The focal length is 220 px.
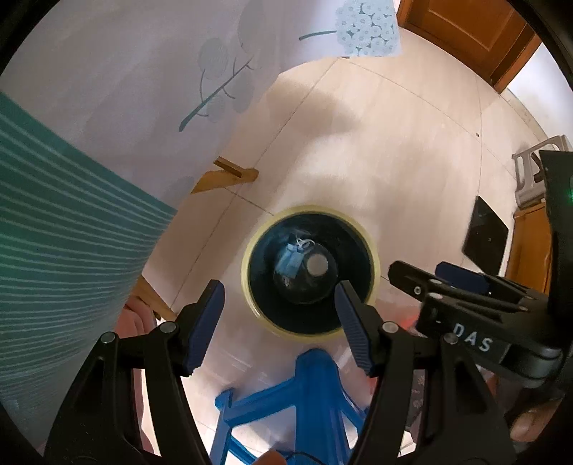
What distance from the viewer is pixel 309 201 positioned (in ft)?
2.389

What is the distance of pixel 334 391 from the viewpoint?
1.381 ft

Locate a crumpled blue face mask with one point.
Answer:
[288, 263]

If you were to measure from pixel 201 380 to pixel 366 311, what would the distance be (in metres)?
0.834

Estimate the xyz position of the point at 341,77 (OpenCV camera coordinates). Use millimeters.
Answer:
(278, -696, 833)

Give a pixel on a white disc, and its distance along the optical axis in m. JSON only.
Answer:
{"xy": [318, 265], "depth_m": 0.599}

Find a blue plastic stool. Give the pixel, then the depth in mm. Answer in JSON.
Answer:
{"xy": [308, 393], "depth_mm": 423}

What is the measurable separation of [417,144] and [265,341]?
0.945 meters

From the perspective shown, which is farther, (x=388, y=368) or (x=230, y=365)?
(x=230, y=365)

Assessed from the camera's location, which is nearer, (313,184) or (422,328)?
(422,328)

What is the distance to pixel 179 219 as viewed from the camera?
756 millimetres

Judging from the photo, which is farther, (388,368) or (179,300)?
(179,300)

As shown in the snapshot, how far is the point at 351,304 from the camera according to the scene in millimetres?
96

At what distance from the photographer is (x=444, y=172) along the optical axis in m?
0.713

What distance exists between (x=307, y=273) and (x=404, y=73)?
1.139 meters

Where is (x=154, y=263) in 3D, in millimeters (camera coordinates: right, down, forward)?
(-487, 140, 736)

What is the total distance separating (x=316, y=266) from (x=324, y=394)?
1.147ft

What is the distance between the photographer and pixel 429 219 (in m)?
0.682

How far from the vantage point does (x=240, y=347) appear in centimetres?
65.2

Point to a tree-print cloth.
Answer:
[107, 89]

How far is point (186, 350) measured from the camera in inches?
2.69
